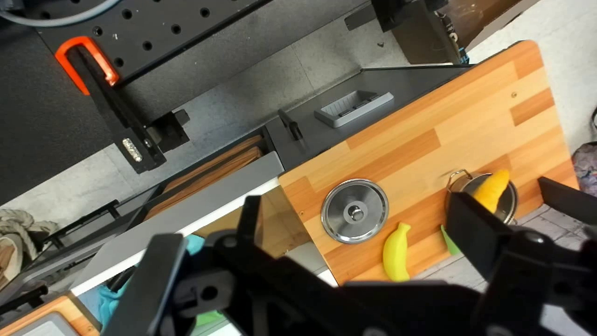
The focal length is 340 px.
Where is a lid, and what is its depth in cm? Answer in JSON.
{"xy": [355, 210], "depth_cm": 46.2}
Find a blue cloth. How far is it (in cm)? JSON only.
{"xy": [108, 297], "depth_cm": 52.0}
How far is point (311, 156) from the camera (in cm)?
46.2
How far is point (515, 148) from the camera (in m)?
0.476
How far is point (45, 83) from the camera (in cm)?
25.1
